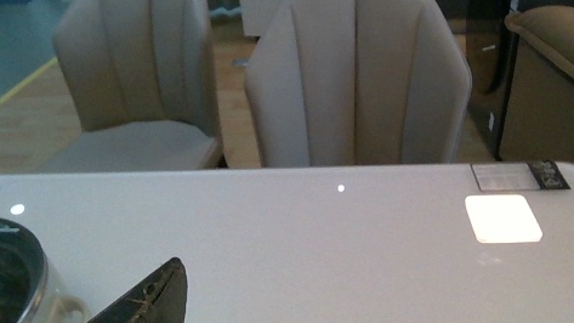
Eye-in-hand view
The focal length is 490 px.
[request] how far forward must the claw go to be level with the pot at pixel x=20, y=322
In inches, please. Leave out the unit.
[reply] 6.8
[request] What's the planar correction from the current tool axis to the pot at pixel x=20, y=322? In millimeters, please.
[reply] 247 left / 203 down
